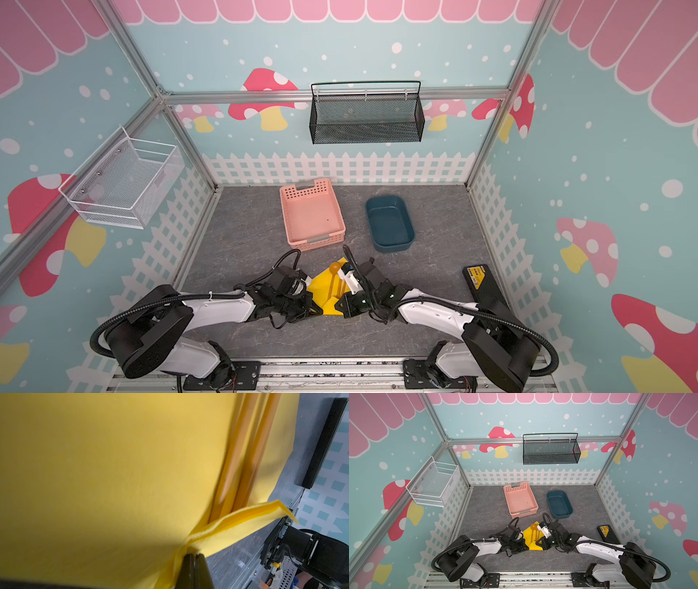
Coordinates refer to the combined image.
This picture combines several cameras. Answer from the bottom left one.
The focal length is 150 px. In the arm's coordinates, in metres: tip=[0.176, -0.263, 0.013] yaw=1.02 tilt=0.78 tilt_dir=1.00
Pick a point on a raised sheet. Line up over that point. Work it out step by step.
Raised sheet: at (106, 455)
Where the gripper would land: (189, 561)
Offset right in the picture: about -0.032 m
Offset up in the picture: about 0.074 m
Picture right, in the arm's axes = (cos(yaw), sin(yaw)) = (cos(1.02), sin(1.02)) = (0.523, 0.852)
Picture up, in the arm's axes = (-sin(yaw), cos(yaw)) = (-0.852, 0.523)
Move = offset right * picture right + offset up * picture up = -0.032 * (0.523, 0.852) + 0.074 * (-0.852, 0.523) = (-0.080, 0.011) m
Target = tip + move = (0.176, -0.263) + (-0.080, 0.011) = (0.096, -0.252) m
Length of the move = sqrt((-0.080)^2 + 0.011^2) = 0.081 m
Lined up before the move (within 0.02 m)? 0.081 >= 0.02, so no
